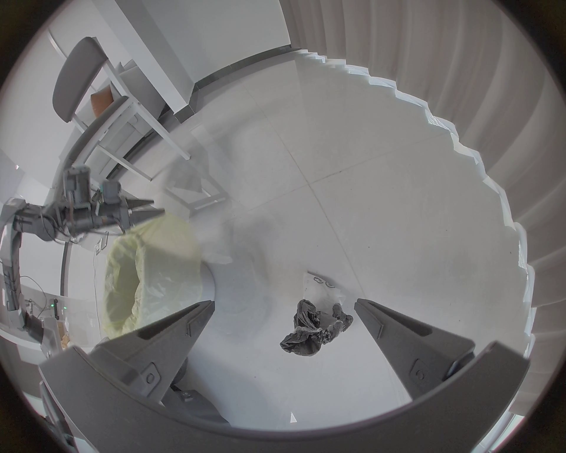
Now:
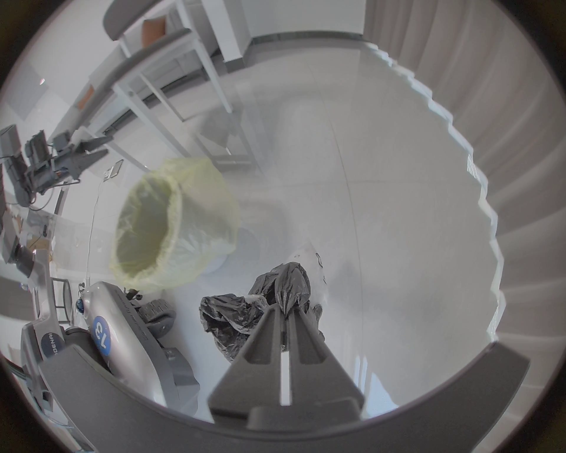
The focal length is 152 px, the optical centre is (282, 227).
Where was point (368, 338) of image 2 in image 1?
hidden
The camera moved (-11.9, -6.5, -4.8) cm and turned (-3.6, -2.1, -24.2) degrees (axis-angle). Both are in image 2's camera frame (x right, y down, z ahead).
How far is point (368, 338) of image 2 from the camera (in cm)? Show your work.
In image 1: hidden, so can't triangulate
Estimated depth ≈ 35.4 cm
